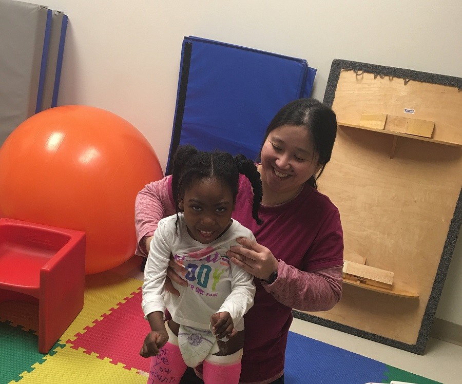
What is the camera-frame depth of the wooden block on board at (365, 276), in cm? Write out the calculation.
Edge pixels: (343, 268), (393, 281)
Real span across the line of sight ≈ 29.5 cm
Apparent span = √((393 − 343)² + (281 − 268)²) = 52 px
Focal length ≈ 420 px
Distance from the camera = focal length × real span / apparent span = 420 × 29.5 / 52 = 238.3 cm
